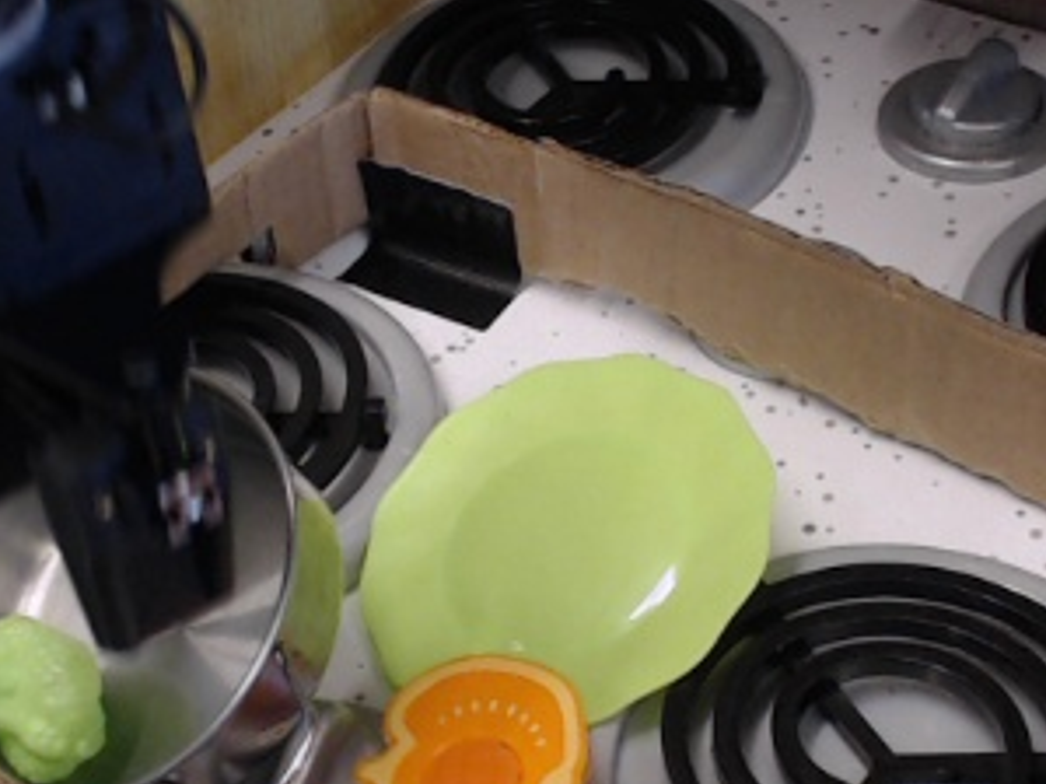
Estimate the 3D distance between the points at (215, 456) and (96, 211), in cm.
4.4
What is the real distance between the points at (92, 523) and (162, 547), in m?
0.027
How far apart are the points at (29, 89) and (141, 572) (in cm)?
8.6
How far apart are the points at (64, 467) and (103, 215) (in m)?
0.043
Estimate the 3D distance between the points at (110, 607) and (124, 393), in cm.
5.0
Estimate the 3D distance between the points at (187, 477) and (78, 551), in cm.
2.6
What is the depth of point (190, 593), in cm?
38.0
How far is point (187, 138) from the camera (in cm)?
35.2
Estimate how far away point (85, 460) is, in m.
0.338
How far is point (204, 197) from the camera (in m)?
0.361
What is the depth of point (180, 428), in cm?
34.7
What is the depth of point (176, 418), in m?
0.345
